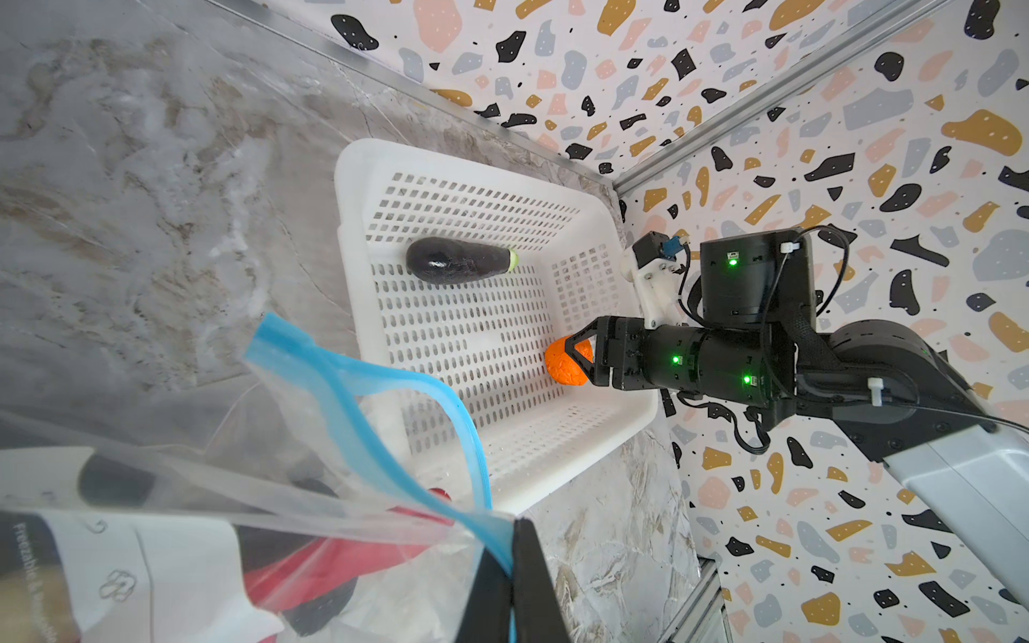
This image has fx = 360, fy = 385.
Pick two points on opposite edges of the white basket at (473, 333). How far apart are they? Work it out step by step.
Real size ≈ 26.6 cm
Opposite edges: (463, 159), (535, 501)
Apparent size = √((535 - 463)² + (501 - 159)²) = 349 px
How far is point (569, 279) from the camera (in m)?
0.491
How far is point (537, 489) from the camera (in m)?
0.284
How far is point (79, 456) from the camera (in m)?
0.199
